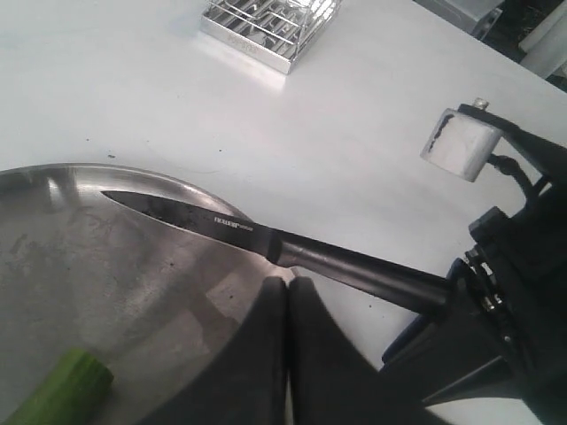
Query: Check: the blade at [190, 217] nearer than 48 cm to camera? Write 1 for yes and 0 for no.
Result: 1
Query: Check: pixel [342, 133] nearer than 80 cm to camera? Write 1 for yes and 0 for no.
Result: 1
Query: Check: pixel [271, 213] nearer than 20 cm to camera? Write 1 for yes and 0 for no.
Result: 0
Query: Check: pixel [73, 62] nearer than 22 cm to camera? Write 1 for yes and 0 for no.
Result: 0
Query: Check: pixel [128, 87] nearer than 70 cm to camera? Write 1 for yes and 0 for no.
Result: 1
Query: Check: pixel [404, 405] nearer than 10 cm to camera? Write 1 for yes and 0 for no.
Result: 1
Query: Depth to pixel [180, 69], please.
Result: about 37.5 cm
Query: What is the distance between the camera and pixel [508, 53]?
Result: about 214.4 cm
